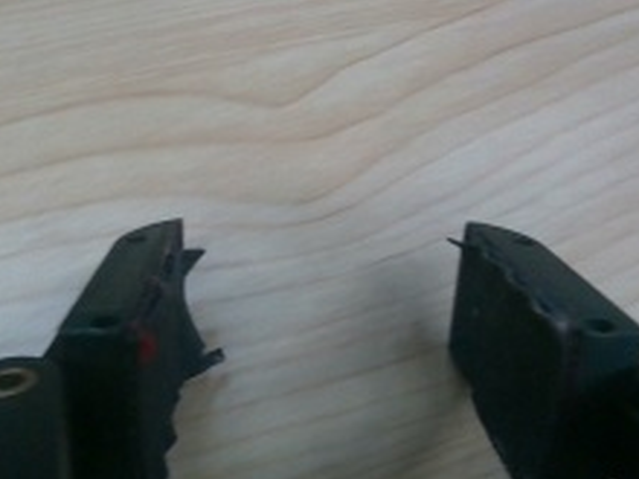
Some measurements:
[request] Check if the surface at column 437, row 407 is closer to camera than the surface at column 550, row 187.
[reply] yes
[request] checking depth order, the surface at column 294, row 404 or the surface at column 262, row 1 nearer the camera?
[reply] surface at column 294, row 404
[request] I want to know how far the surface at column 248, row 349 is from the camera. Answer in millimeters. No need to be exact. Just the number.
[reply] 106
[request] Looking at this photo, is the surface at column 582, row 402 farther from the camera than the surface at column 126, row 97?
[reply] no
[request] Next, the distance between the surface at column 294, row 404 and the surface at column 437, row 407. Answer in millimeters. No need to be exact. Just the number.
[reply] 23
[request] how far between the surface at column 126, row 97 and the surface at column 550, row 187
Answer in millimeters. No need to be exact. Just the number.
[reply] 89
